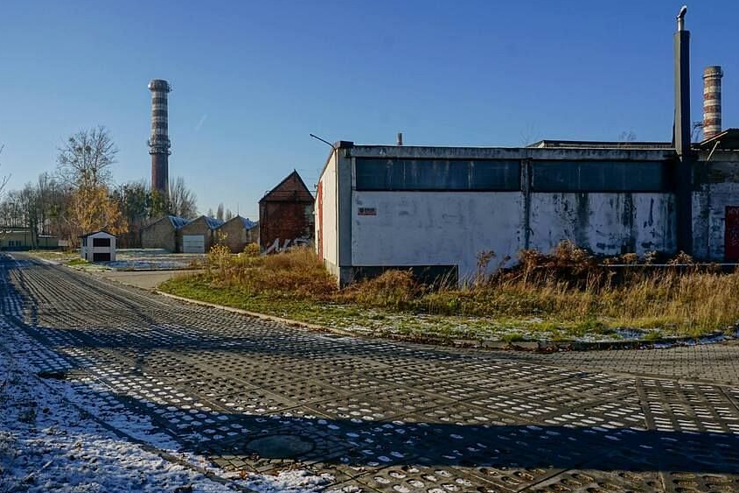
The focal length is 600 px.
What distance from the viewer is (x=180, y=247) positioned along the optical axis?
64323 millimetres

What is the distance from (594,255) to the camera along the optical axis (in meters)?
20.2

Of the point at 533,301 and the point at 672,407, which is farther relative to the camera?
the point at 533,301

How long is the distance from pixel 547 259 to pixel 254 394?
44.3 ft

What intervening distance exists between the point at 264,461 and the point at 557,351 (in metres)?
6.85

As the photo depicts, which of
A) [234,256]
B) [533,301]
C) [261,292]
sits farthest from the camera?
[234,256]

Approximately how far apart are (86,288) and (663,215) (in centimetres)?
2218

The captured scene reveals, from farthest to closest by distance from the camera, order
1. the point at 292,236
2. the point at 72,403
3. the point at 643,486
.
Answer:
1. the point at 292,236
2. the point at 72,403
3. the point at 643,486

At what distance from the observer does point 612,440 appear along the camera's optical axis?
5.42 m

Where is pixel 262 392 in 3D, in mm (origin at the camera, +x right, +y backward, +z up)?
(-1267, -7005, -1733)

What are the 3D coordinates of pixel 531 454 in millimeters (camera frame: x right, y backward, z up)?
(1358, -5029, -1744)

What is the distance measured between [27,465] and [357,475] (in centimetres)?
247

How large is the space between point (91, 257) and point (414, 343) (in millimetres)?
40504

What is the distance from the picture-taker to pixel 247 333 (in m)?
12.1

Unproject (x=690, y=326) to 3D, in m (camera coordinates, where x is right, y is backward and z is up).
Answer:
(6.37, -12.03, -1.59)

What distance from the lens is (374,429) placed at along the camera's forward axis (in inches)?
223

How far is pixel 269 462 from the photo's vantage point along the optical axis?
15.7ft

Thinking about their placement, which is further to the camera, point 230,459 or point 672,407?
point 672,407

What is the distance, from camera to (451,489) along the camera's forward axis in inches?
169

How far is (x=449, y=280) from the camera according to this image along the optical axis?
1936 centimetres

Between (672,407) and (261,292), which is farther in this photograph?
(261,292)

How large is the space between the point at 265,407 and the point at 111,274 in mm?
29875

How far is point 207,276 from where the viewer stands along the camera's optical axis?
24560 mm
